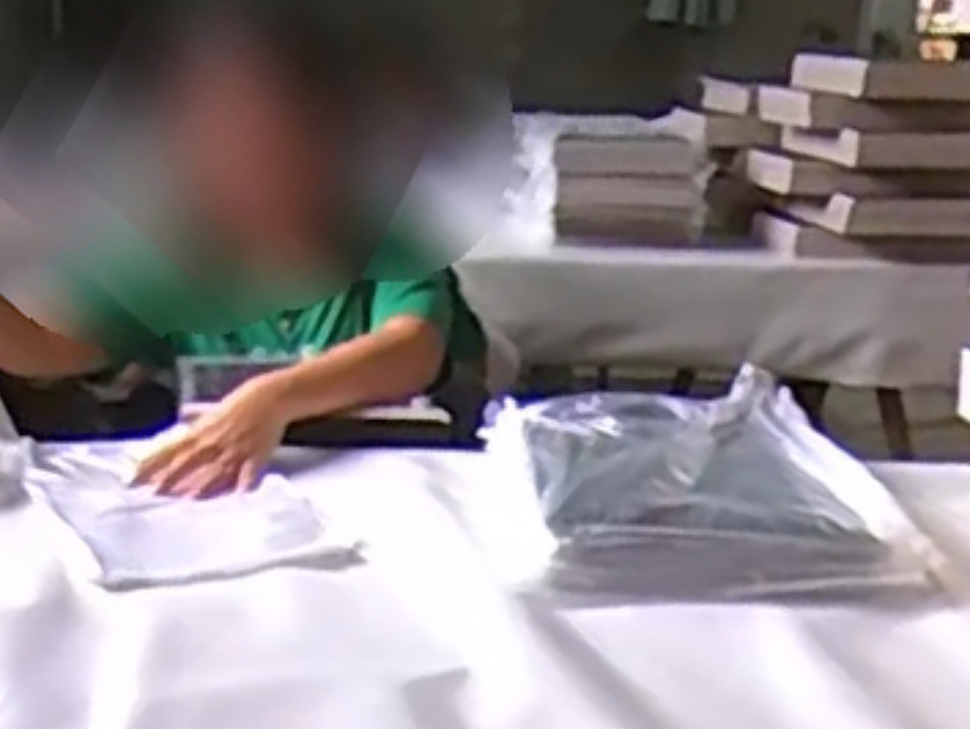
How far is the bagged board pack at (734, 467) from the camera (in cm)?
133.1
